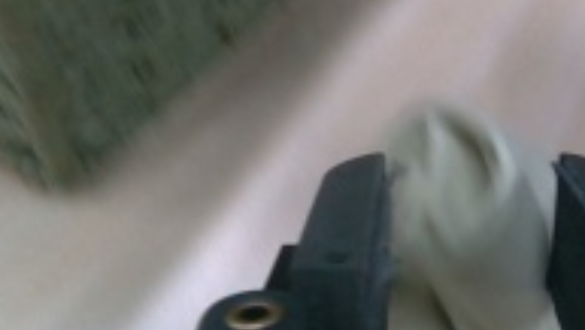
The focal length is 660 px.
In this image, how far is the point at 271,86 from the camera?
18.2 centimetres

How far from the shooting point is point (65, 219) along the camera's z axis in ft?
0.503

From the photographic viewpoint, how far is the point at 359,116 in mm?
179

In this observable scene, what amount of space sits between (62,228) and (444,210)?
85mm

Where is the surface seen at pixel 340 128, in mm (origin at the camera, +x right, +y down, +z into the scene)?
(13, -10, 176)

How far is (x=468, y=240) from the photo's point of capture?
10.9cm

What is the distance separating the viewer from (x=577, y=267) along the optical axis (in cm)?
8.6

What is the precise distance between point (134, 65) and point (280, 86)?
0.143 ft

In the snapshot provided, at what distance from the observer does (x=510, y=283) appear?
0.110m

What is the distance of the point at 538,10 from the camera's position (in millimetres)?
216

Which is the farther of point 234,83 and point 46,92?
point 234,83

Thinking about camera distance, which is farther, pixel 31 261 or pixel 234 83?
pixel 234 83

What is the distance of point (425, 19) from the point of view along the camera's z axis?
205 millimetres

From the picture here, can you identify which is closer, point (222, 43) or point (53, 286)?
point (53, 286)

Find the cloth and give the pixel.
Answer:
(480,180)

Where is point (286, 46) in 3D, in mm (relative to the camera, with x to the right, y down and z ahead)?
(-1, -34, 191)

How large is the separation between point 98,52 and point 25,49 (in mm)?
19
